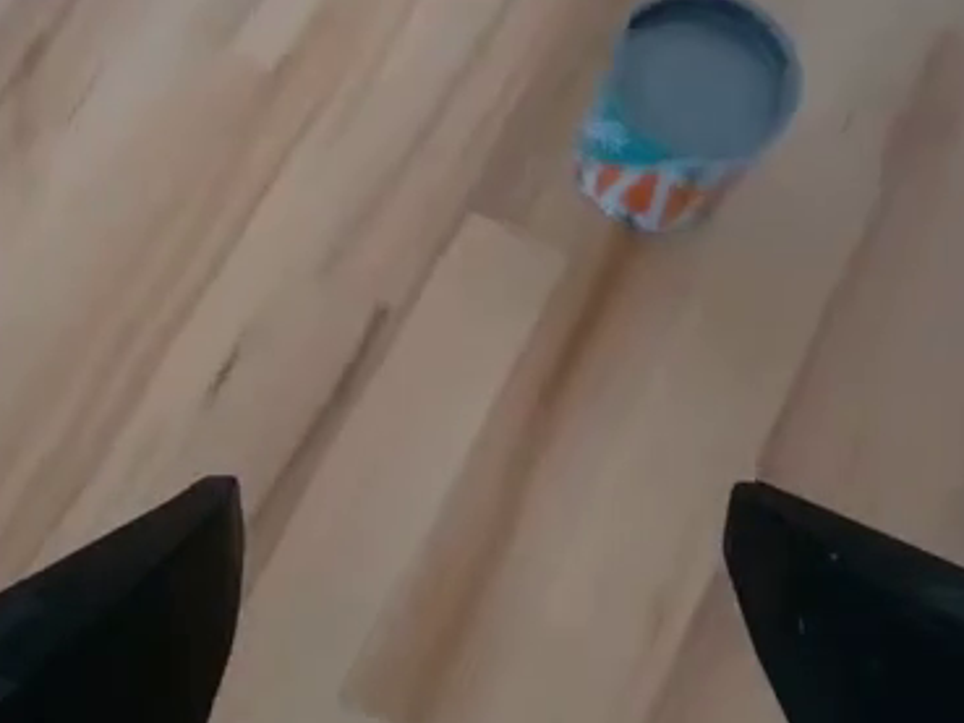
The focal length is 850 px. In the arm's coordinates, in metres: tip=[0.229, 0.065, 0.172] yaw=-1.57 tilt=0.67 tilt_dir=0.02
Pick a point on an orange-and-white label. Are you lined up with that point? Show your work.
Orange-and-white label: pixel (641, 189)
Spot straight below the gripper: (466, 611)
Offset right in the picture ≈ 0.062 m
Offset up in the picture ≈ 0.141 m
Picture right, in the arm's axes = (cos(yaw), sin(yaw)) = (cos(-1.57), sin(-1.57)) = (0.001, -1.000)
Picture up, in the arm's axes = (-sin(yaw), cos(yaw)) = (1.000, 0.001)
Move = offset right * picture right + offset up * picture up = 0.062 * (0.001, -1.000) + 0.141 * (1.000, 0.001) = (0.141, -0.062) m
Target = tip + move = (0.229, 0.065) + (0.141, -0.062) = (0.370, 0.003) m
Length of the move = sqrt(0.141^2 + (-0.062)^2) = 0.154 m
Lined up (within 0.02 m)? 0.154 >= 0.02, so no
